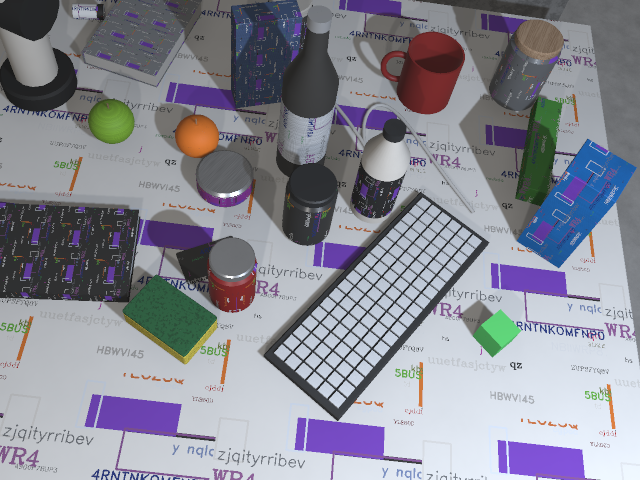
the box at (539,152) width = 5 centimeters
the sponge at (170,319) actual length = 11 centimeters
the jar at (309,204) width estimate = 7 centimeters
the sponge at (170,319) span across = 7 centimeters
